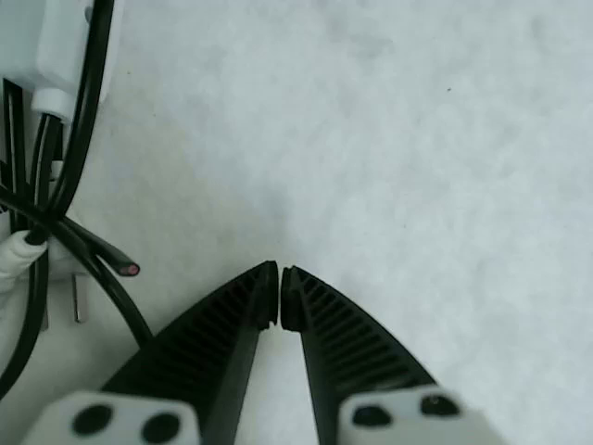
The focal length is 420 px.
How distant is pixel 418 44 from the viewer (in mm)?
148

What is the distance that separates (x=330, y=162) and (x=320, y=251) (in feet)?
0.100

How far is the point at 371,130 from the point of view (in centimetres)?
14.5

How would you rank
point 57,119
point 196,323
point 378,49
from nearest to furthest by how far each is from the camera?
point 196,323, point 57,119, point 378,49

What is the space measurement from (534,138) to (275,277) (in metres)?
0.101

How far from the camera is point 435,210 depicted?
0.467 ft

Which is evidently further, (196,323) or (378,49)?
(378,49)

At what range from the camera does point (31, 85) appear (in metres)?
0.122

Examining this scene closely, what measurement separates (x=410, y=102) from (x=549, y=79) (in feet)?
0.163

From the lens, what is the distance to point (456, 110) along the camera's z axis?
14.6cm

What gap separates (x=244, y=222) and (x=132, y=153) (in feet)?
0.146

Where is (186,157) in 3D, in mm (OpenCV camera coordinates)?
(-36, -20, 144)

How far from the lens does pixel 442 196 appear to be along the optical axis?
0.469ft

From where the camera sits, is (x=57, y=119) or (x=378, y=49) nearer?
(x=57, y=119)

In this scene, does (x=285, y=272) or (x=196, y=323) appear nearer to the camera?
(x=196, y=323)

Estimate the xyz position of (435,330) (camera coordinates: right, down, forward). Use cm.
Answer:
(4.7, 3.7, 13.8)

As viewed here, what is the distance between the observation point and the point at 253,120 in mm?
145

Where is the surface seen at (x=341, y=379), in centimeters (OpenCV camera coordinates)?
(1.0, 3.2, 8.4)

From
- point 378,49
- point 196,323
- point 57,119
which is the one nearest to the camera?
point 196,323

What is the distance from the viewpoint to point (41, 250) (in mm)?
123

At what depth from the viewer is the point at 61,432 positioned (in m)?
0.066

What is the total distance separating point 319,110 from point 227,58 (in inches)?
1.46
